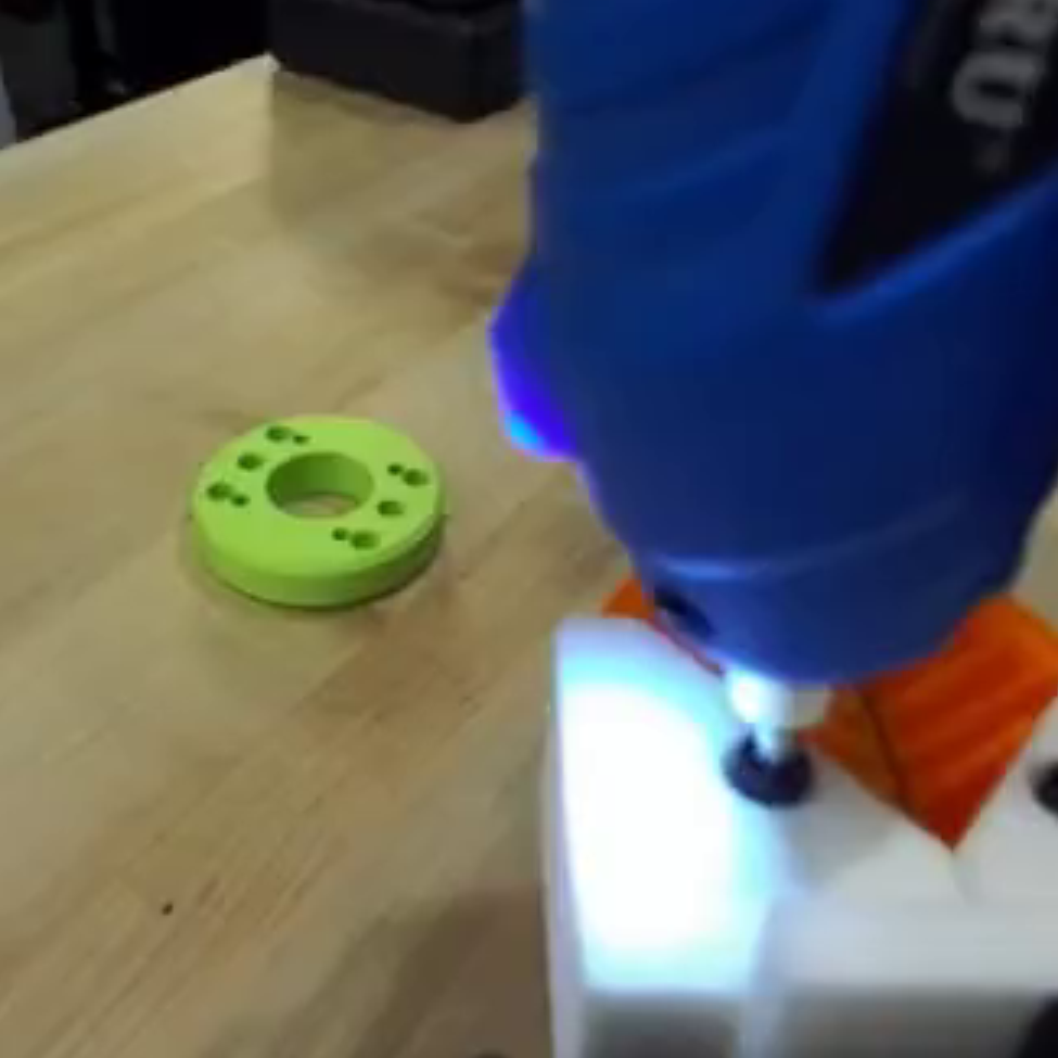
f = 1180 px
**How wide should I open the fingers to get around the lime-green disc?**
Around 85 mm across.

